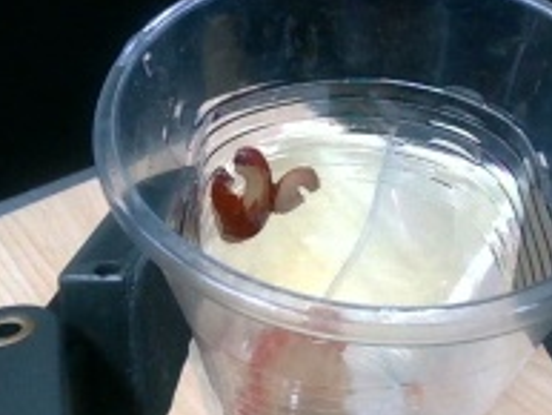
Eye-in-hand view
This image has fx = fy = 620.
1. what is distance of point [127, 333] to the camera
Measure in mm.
76mm
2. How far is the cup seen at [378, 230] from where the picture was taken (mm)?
137mm
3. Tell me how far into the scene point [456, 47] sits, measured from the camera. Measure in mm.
105mm
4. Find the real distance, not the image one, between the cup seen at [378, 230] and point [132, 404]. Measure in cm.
7.4cm
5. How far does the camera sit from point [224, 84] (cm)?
10.2cm
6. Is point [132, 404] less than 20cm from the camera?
yes
